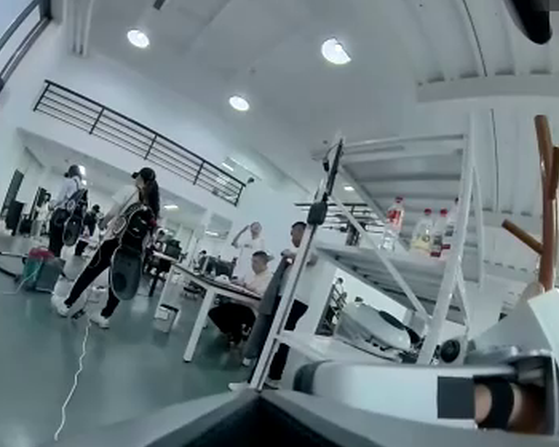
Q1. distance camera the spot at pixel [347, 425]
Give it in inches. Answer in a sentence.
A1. Seen from the camera, the spot at pixel [347, 425] lies at a depth of 2.4 inches.

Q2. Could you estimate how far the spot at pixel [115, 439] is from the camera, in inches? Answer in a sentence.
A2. The spot at pixel [115, 439] appears at a camera distance of 1.8 inches.

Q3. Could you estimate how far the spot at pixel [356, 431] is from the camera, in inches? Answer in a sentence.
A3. The scene depth at the spot at pixel [356, 431] is 2.3 inches.

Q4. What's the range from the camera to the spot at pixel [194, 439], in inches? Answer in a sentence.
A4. The camera is separated from the spot at pixel [194, 439] by 2.0 inches.

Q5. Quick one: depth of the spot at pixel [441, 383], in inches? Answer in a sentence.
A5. In camera coordinates, the spot at pixel [441, 383] has a depth of 2.9 inches.

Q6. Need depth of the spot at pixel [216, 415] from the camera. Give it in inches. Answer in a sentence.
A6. Looking through the camera, the spot at pixel [216, 415] is about 2.7 inches away.

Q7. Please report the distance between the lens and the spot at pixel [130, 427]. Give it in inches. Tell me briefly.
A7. The spot at pixel [130, 427] sits 2.1 inches from the camera.

